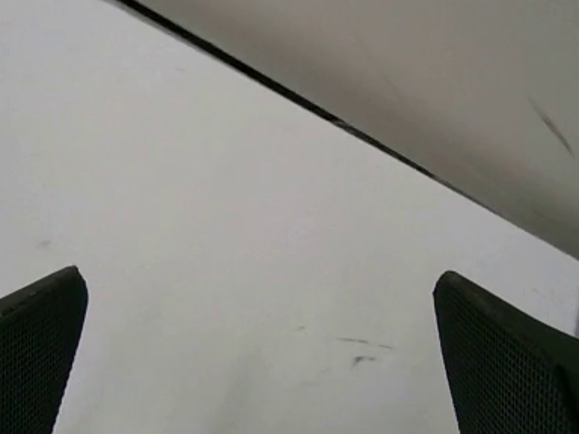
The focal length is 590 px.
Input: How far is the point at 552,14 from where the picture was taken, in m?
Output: 0.335
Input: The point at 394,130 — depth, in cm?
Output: 45.3
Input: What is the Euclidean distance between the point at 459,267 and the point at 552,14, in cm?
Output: 16.3
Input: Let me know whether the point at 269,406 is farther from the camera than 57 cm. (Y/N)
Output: N
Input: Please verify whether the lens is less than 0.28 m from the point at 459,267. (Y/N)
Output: N
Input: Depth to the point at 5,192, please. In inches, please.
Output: 13.0
